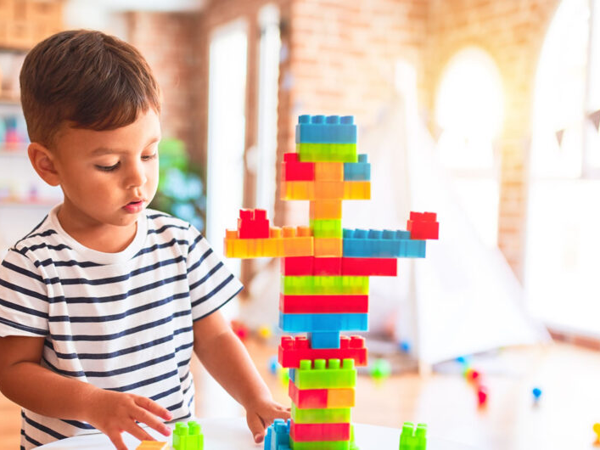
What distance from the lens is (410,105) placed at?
362 centimetres

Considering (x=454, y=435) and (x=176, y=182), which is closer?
(x=454, y=435)

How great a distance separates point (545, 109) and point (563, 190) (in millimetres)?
473

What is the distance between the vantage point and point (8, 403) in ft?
8.98

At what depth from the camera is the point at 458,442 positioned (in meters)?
0.76

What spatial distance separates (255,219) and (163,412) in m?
0.19

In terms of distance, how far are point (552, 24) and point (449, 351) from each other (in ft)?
6.64

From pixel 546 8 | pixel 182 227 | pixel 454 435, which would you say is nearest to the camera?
pixel 182 227

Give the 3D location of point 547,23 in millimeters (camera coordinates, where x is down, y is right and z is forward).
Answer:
(-1115, 1370, 4187)

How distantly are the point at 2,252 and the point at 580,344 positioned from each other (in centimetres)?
464

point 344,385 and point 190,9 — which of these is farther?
point 190,9

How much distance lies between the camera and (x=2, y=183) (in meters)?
6.50

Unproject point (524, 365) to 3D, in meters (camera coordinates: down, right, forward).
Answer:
(0.66, 1.05, 3.55)

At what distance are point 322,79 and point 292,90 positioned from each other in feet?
0.76

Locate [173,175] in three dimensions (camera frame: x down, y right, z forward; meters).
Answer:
(-0.44, -1.13, 6.68)

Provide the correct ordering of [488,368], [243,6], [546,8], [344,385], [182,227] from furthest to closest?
[243,6] > [546,8] > [488,368] > [182,227] > [344,385]

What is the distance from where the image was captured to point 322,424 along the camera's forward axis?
668mm

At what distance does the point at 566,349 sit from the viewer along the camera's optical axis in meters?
4.00

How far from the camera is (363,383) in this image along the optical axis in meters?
3.12

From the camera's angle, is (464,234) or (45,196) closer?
(464,234)

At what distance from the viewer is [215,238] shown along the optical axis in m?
6.85

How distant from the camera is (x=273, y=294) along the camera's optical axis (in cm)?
382

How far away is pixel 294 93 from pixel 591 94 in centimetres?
189
